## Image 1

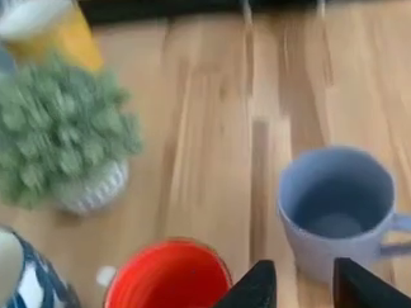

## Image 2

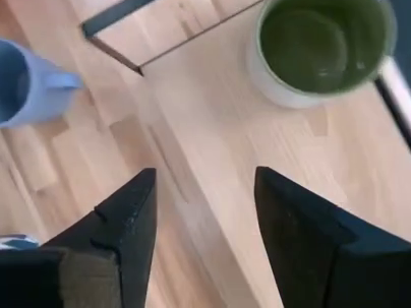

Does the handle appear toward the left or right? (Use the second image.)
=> left
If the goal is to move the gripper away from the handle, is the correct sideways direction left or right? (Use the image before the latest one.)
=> left
